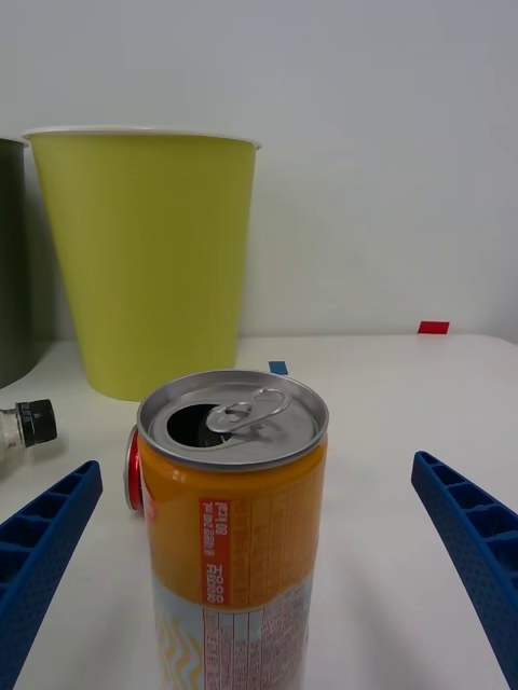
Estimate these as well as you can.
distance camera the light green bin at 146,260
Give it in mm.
342 mm
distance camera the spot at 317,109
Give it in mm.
479 mm
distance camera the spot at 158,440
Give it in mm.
108 mm
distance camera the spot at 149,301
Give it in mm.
358 mm
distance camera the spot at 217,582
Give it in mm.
106 mm
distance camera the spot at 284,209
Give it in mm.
519 mm
